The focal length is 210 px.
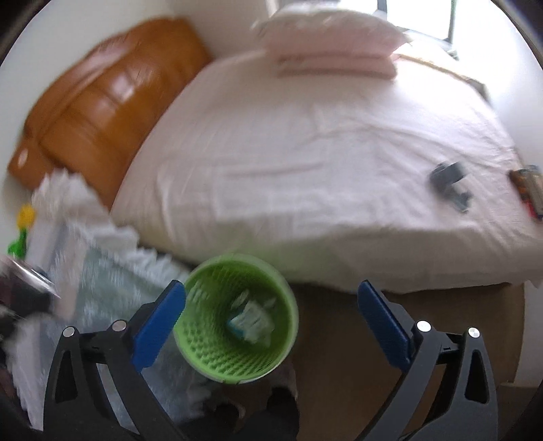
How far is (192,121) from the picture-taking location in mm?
769

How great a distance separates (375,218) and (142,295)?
534mm

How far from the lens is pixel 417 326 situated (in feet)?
0.203

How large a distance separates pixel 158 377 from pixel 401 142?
3.188 ft

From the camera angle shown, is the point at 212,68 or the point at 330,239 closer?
the point at 330,239

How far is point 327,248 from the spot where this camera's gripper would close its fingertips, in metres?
0.337

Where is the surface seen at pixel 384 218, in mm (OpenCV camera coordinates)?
(253, -12, 418)

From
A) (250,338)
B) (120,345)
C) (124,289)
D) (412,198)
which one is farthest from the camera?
(250,338)

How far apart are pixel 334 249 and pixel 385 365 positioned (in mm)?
674

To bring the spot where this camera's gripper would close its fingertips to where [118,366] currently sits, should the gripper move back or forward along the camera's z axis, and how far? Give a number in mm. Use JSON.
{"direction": "back", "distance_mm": 86}

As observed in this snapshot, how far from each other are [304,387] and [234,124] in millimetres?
1083

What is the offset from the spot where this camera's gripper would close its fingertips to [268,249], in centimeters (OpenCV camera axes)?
(-0.6, 2.1, 34.2)

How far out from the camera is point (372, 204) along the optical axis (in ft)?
1.459

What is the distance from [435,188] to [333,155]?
0.308 metres

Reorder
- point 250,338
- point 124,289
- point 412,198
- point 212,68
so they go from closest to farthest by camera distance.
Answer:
point 124,289
point 412,198
point 250,338
point 212,68

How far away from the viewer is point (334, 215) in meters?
0.449

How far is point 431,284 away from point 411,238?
201 millimetres

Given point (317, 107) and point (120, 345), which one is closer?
point (120, 345)

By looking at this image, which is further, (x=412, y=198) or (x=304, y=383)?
(x=304, y=383)

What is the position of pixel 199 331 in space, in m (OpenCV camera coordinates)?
(-0.175, 0.267, 0.447)

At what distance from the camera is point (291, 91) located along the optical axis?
0.747m

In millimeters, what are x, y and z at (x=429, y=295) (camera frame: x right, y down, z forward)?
(708, 319, 699)

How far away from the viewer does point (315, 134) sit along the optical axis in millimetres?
596

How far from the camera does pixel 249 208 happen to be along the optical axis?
1.662 ft

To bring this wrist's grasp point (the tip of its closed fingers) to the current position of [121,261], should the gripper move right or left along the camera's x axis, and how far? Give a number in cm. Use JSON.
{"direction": "left", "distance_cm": 29.3}

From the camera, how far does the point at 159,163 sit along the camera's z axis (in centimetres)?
68.0

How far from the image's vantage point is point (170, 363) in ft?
1.395
